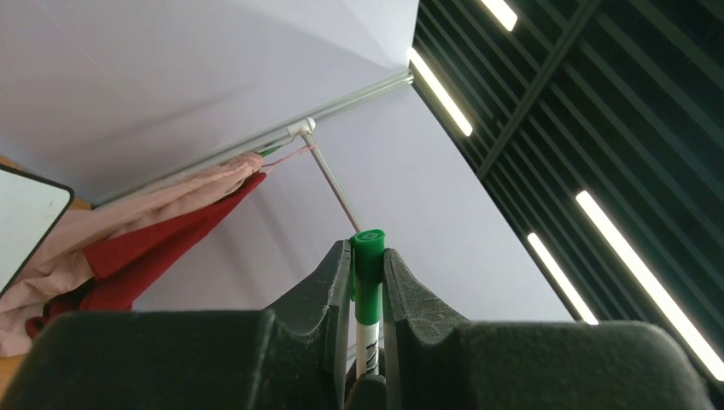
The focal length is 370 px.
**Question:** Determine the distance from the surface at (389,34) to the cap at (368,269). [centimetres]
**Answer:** 96.2

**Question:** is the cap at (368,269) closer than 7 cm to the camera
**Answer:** no

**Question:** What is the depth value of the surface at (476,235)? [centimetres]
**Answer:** 96.3

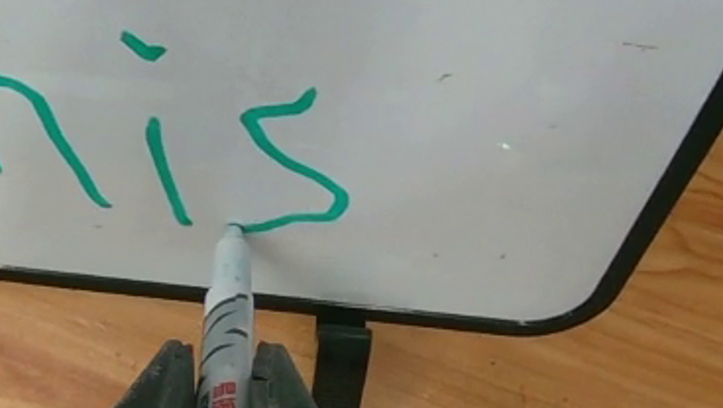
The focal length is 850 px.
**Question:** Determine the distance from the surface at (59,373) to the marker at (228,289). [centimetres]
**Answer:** 9.1

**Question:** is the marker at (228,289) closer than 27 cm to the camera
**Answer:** yes

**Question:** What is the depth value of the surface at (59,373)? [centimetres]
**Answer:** 22.6

